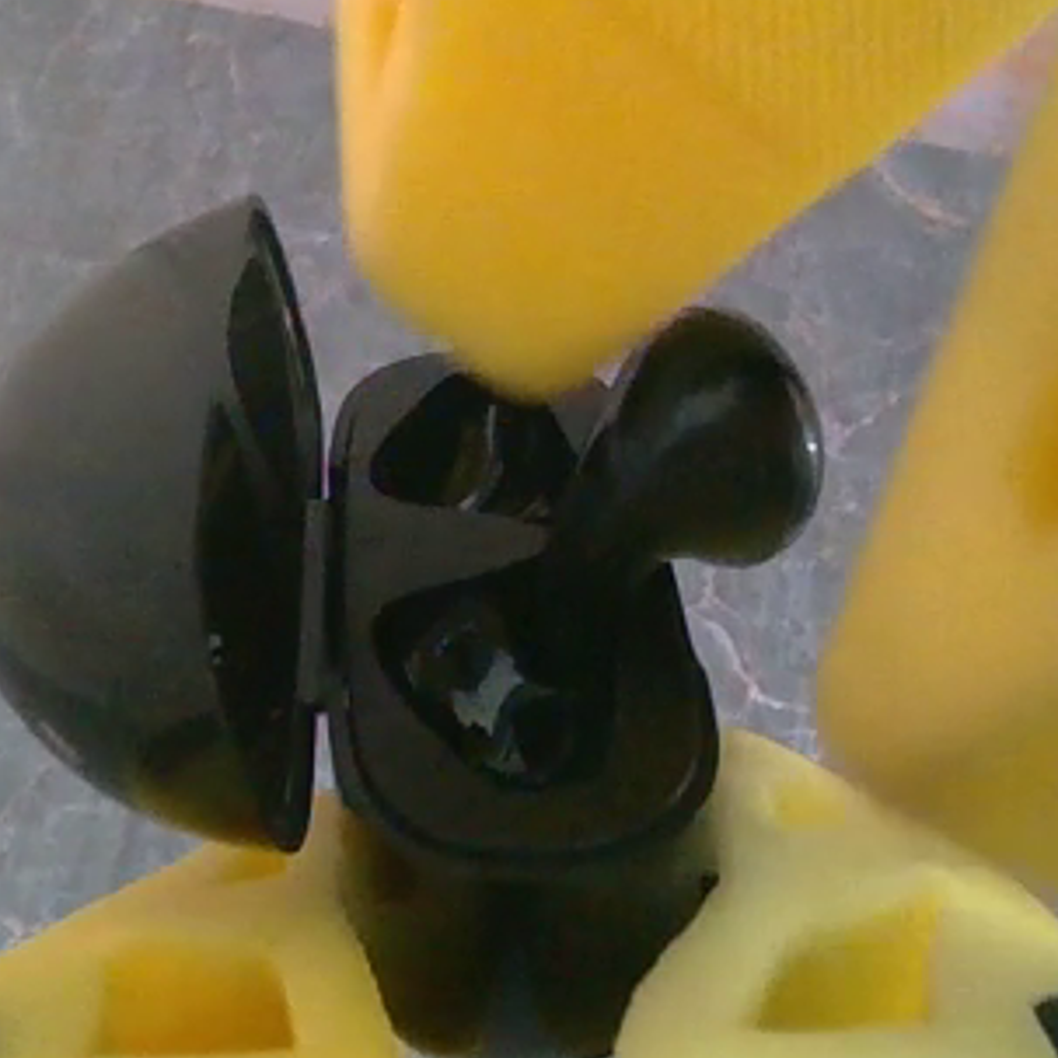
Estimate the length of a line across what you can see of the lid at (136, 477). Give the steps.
Real size ≈ 3.3 cm
Edge pixels: (128, 801), (142, 249)
Size in the image = √((142 − 128)² + (801 − 249)²) = 552 px
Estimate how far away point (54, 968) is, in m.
0.068
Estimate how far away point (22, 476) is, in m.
0.074
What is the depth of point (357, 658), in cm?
8.0
